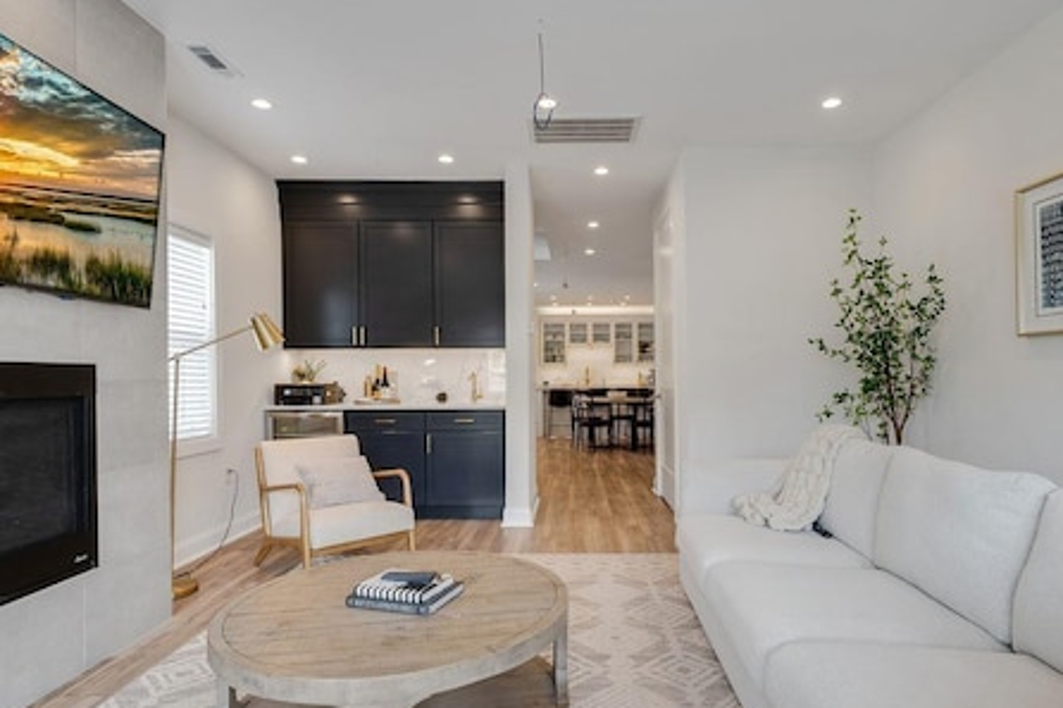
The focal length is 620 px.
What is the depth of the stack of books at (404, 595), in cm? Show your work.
Endpoints: (351, 589), (460, 594)
Real size ≈ 34.6 cm
Size in the image = √((460 - 351)² + (594 - 589)²) = 109 px
Depth = focal length · real size / size in the image = 620 · 34.6 / 109 = 196.8 cm
